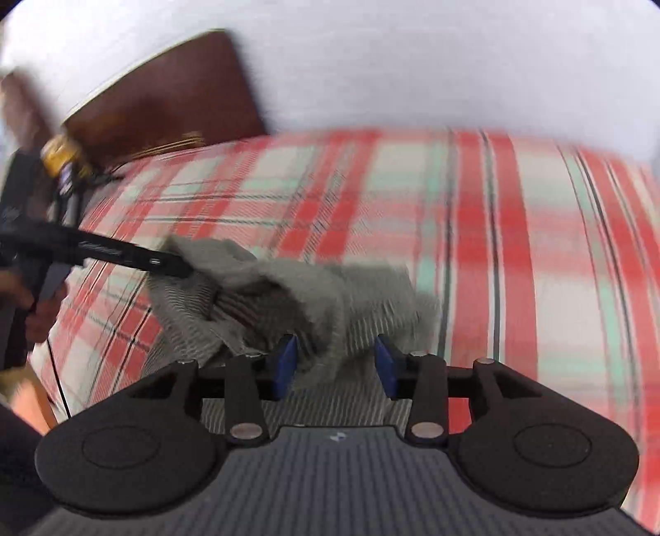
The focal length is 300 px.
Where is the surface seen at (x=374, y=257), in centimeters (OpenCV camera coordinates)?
(3.9, -1.3, 32.3)

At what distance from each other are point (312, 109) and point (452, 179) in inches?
12.05

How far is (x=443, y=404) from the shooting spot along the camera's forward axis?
6.5cm

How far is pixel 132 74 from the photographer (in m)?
0.49

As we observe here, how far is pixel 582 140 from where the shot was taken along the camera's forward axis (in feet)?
1.22

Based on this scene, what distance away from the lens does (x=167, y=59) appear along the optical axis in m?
0.45

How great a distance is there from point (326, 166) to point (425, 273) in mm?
228

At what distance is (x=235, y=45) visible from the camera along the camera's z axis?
1.393 ft

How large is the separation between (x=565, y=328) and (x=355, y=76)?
1.533 feet

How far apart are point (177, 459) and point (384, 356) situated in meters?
0.08

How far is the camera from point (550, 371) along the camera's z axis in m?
0.21

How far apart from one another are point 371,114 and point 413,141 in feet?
0.40

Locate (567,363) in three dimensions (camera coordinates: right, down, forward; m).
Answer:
(0.201, 0.082, 0.207)

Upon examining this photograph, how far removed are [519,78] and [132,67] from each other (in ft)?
2.58

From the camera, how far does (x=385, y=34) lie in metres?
0.37

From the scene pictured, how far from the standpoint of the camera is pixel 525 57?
314mm

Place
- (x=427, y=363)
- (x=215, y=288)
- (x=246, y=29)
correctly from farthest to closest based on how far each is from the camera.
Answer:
(x=246, y=29) → (x=215, y=288) → (x=427, y=363)

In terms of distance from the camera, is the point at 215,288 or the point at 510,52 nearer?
the point at 215,288

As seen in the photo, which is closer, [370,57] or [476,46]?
[476,46]

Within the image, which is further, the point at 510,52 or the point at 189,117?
the point at 189,117

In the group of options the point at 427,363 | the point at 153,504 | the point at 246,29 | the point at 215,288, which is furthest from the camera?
the point at 246,29

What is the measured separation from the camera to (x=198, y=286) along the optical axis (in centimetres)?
22.4

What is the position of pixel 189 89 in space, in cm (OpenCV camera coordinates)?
(-30.3, -37.1, 50.6)
